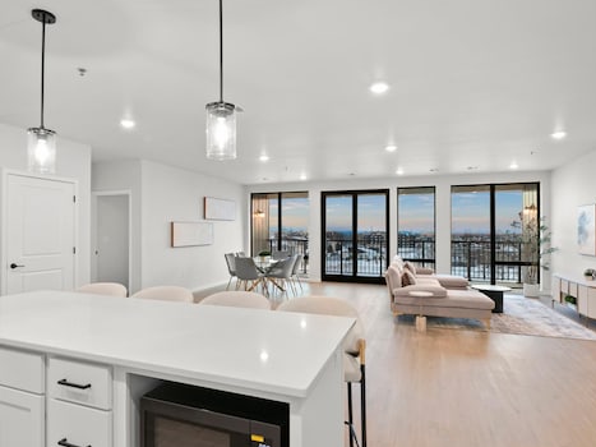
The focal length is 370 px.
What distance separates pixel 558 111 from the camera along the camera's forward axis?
409 cm

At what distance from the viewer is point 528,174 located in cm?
812

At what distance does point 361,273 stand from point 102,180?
621 cm

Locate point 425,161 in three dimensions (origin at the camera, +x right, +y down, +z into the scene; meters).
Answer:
(2.30, -1.10, 6.87)

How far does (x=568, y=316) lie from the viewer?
578 cm

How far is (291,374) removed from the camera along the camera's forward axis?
1109 millimetres

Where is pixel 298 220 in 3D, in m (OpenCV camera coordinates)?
(-0.01, -0.07, 10.04)

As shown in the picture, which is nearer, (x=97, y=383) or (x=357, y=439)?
(x=97, y=383)

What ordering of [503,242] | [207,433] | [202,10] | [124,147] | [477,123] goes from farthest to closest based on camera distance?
[503,242] → [124,147] → [477,123] → [202,10] → [207,433]

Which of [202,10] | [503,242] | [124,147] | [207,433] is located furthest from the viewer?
[503,242]

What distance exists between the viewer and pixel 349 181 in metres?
9.39

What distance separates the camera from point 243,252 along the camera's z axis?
10.0 meters

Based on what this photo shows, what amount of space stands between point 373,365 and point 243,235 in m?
7.09

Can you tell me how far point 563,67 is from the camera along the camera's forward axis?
9.81 feet

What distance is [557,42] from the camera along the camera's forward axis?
2615 mm

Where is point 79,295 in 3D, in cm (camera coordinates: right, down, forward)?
(-154, 51, 254)

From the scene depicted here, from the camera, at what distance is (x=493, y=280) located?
8401mm

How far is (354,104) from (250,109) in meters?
1.06

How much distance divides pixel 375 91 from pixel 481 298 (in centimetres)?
334

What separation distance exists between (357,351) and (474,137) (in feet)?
14.0

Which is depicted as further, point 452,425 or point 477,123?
point 477,123

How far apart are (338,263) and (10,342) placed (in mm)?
8498

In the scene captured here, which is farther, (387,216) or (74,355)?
(387,216)
